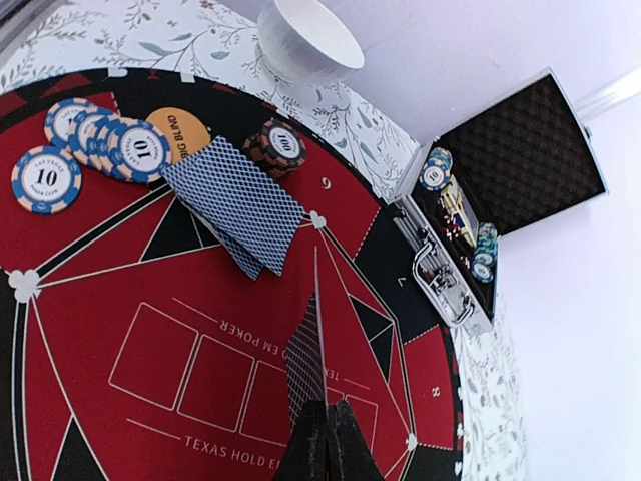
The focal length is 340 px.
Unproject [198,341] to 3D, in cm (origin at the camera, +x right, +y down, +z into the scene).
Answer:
(-6.5, 5.4, 16.7)

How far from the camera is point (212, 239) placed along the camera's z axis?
197 millimetres

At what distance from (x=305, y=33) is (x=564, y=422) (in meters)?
0.651

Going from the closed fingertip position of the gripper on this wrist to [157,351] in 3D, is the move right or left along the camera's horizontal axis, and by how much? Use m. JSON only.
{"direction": "left", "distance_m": 0.083}

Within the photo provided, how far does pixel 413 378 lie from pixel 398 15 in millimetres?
435

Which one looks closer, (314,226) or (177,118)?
(177,118)

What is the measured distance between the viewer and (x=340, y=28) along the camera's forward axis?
329 millimetres

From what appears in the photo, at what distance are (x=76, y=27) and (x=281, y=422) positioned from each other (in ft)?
1.002

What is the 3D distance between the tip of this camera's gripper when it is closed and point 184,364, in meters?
0.096

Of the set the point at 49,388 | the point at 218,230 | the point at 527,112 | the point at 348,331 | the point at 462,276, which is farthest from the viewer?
the point at 527,112

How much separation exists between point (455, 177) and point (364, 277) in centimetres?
27.8

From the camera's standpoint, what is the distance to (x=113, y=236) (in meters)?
0.154

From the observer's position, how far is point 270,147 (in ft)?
0.735

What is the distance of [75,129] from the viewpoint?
147 millimetres

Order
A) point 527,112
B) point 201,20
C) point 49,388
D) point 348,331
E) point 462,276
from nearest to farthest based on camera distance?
1. point 49,388
2. point 348,331
3. point 201,20
4. point 462,276
5. point 527,112

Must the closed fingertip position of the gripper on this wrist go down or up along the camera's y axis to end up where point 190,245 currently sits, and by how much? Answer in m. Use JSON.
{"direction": "up", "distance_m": 0.049}

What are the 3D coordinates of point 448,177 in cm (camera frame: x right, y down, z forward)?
(16.6, -8.0, 42.6)

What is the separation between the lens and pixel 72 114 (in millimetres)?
152

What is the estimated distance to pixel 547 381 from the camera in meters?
0.437

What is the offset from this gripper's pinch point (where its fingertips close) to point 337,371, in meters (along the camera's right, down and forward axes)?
(0.009, 0.039, 0.130)

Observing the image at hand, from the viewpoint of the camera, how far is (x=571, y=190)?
41.2 cm

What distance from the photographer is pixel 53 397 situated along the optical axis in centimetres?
10.5

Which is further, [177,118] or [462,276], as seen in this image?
[462,276]

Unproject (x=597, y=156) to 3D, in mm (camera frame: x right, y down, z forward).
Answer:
(490, -145, 459)

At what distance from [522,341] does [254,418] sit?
50.3 centimetres

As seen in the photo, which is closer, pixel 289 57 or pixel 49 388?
pixel 49 388

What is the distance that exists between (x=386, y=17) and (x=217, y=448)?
19.25 inches
